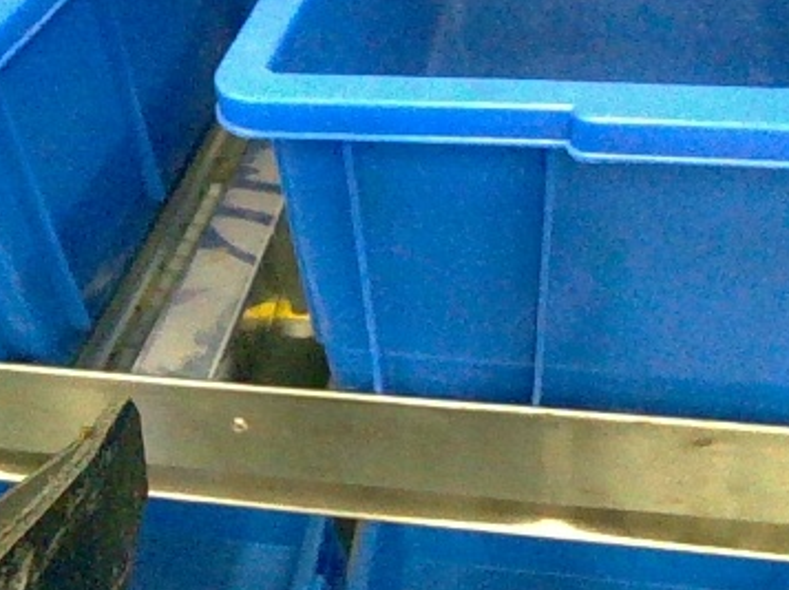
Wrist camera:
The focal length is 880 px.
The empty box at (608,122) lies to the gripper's right.
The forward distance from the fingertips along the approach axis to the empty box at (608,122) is 161 mm.
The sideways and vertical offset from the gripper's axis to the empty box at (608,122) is 42 mm right and 23 mm down.
